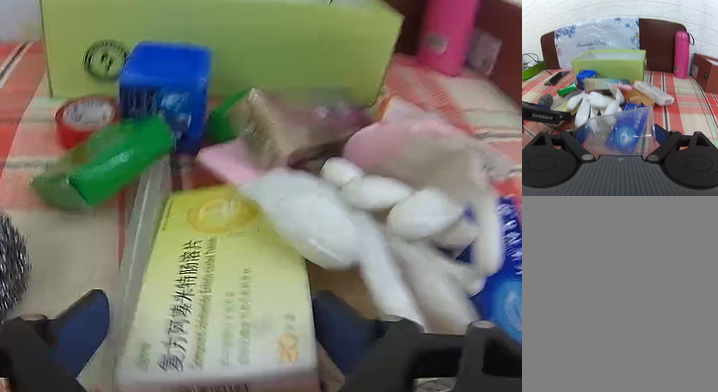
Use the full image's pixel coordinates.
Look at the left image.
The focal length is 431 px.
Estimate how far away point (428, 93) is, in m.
0.40
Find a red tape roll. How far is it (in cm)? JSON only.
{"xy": [86, 114], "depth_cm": 27.9}
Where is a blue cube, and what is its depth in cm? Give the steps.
Pixel: (165, 96)
Opposite edges: (119, 91), (207, 100)
Size in pixels = sqrt((207 - 119)^2 + (100 - 91)^2) = 88 px
Physical size ≈ 5.4 cm
Distance from the camera = focal length * physical size / size in pixels = 431 * 5.4 / 88 = 26.4 cm
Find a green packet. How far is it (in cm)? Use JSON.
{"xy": [107, 165], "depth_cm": 22.5}
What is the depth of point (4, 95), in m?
0.32
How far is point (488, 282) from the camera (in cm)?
19.4
